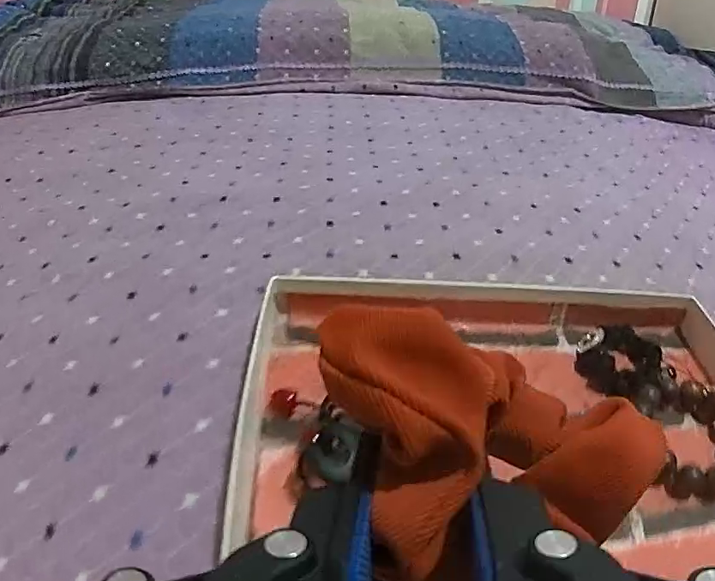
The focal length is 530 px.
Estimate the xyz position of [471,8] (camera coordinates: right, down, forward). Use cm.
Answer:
(26.7, -70.6, 115.8)

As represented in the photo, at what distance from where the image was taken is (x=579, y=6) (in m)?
1.382

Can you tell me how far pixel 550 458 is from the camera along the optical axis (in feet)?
0.357

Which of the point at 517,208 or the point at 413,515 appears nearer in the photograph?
the point at 413,515

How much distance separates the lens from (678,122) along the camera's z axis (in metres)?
0.969

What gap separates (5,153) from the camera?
658 mm

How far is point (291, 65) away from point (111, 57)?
0.348 metres

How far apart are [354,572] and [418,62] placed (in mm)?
942

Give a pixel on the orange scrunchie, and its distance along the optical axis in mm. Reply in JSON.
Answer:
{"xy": [416, 396], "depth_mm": 89}

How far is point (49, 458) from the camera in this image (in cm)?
26.2

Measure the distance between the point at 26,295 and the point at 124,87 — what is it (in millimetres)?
601

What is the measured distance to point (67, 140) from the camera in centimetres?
69.9

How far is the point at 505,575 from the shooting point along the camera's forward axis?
6.7 centimetres

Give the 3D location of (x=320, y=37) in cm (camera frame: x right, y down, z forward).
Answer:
(-7.6, -45.3, 87.1)

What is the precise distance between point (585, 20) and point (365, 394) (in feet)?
4.787

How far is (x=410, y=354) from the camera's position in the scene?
95mm

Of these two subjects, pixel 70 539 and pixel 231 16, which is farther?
pixel 231 16

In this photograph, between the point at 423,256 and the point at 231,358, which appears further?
the point at 423,256
